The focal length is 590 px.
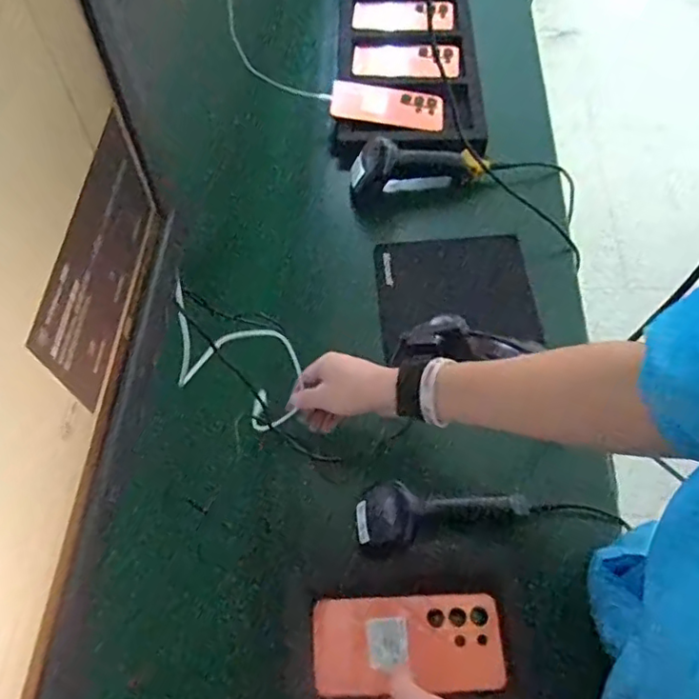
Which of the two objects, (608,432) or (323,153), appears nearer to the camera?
(608,432)

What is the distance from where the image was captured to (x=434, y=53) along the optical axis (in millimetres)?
922

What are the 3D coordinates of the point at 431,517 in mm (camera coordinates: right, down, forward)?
(80, 163, 588)

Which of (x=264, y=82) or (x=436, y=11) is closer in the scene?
(x=264, y=82)

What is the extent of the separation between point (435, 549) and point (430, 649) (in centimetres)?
8.5

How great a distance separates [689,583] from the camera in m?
0.336

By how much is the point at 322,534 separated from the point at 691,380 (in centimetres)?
39.2

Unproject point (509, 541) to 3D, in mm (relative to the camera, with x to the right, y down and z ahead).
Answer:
(155, 187, 592)

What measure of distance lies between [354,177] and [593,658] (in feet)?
2.016

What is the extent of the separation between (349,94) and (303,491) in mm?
575

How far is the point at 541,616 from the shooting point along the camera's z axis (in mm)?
566

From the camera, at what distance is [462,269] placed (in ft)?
2.739

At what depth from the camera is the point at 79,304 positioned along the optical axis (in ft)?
0.635

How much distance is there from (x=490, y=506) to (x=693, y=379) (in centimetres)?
29.9

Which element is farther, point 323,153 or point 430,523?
point 323,153

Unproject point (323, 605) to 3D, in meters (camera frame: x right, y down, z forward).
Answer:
(-0.025, 0.236, 0.557)

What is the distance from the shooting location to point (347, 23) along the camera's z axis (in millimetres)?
952

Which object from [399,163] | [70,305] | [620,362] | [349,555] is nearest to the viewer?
[70,305]

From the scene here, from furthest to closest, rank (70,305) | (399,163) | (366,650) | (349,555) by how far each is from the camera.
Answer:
(399,163) > (349,555) > (366,650) > (70,305)

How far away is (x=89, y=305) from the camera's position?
202mm

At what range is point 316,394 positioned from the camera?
1.956ft

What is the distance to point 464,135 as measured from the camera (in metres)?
0.846

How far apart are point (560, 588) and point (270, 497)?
0.293 meters
